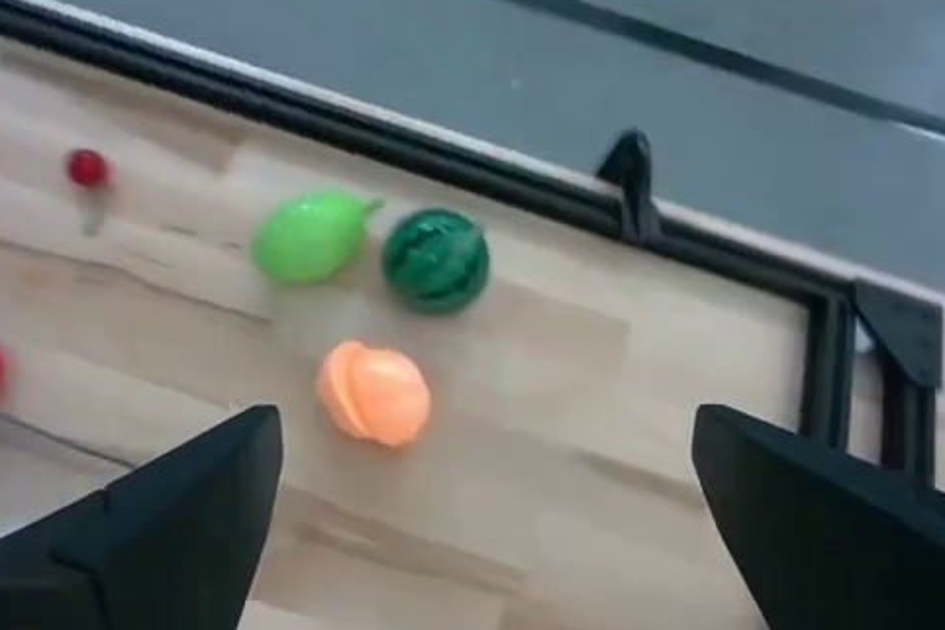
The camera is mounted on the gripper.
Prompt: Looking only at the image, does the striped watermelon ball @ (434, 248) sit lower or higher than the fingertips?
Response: The striped watermelon ball @ (434, 248) is higher in the image.

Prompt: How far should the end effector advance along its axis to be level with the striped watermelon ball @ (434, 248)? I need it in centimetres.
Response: Still 24.4cm.

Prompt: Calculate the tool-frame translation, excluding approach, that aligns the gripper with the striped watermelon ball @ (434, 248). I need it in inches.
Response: The gripper should go 0.7in to the left and 1.1in down.

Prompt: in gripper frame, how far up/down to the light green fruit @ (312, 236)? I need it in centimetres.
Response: The TCP, moving up or down in the tool frame to center on the light green fruit @ (312, 236), needs to go 2.4cm down.

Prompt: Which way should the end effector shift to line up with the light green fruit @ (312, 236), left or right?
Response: Pretty sure it's left.

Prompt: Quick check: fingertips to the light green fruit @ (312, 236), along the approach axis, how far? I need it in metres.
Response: 0.256m from the fingertips.

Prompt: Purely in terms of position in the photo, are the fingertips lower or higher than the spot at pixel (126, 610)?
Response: In the photo, the fingertips appear higher than the spot at pixel (126, 610).

